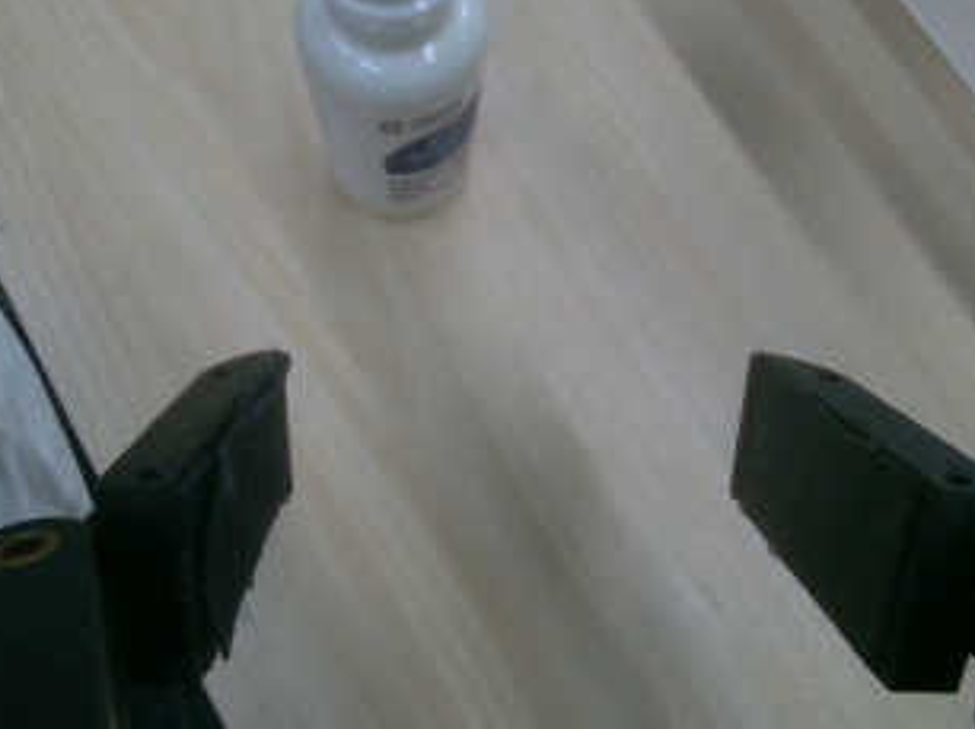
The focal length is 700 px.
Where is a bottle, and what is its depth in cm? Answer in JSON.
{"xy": [393, 97], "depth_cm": 10.7}
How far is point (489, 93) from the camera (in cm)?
16.0
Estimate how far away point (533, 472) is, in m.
0.14
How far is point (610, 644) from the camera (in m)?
0.14
